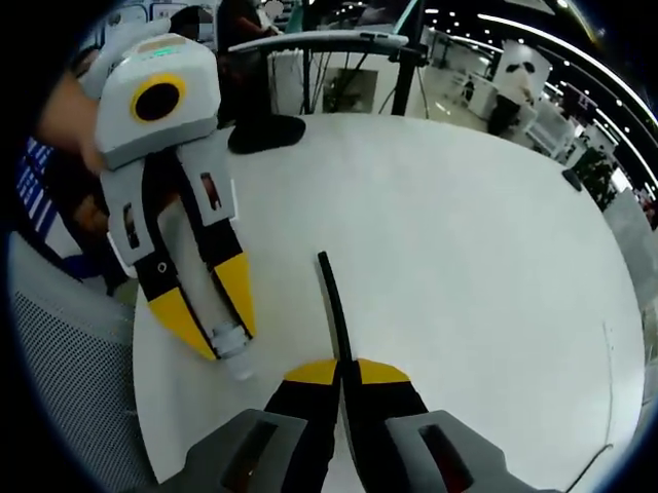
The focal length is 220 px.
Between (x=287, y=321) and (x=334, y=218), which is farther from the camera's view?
(x=334, y=218)

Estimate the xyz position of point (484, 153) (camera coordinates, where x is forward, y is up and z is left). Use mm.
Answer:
(290, 180, -259)

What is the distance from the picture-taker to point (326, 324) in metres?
0.134

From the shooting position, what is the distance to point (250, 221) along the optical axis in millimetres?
174

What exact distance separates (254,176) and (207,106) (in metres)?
0.127

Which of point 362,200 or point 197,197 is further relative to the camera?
point 362,200

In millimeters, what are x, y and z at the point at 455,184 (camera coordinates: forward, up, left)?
(223, 85, -140)

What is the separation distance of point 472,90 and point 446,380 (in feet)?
14.295

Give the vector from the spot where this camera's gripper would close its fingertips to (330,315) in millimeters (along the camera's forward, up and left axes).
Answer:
(11, 22, 9)

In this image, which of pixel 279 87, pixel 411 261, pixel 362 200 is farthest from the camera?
pixel 279 87

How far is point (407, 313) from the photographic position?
14.0 centimetres

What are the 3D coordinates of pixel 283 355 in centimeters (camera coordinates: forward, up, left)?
(12.1, -6.2, 3.4)

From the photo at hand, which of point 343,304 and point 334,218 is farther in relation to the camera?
point 334,218

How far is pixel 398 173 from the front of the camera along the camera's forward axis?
0.222m

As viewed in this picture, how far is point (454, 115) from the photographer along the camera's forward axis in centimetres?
242.1

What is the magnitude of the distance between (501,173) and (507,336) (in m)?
0.271

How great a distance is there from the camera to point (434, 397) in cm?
10.8

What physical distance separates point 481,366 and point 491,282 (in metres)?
0.074

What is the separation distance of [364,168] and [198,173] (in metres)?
0.167

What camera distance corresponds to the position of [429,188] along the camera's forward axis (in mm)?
212

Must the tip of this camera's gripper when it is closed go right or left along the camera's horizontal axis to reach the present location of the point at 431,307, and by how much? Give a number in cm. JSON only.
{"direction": "right", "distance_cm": 6.3}

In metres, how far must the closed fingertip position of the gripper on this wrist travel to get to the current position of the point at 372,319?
0.029

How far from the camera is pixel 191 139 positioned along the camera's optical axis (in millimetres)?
94

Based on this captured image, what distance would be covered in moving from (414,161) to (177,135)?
24.6cm

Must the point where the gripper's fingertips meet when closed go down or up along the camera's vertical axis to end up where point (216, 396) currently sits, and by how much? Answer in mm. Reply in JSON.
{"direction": "down", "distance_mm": 29}

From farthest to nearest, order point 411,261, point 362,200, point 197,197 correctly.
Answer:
point 362,200 → point 411,261 → point 197,197

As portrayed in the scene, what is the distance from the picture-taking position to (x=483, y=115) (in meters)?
2.376
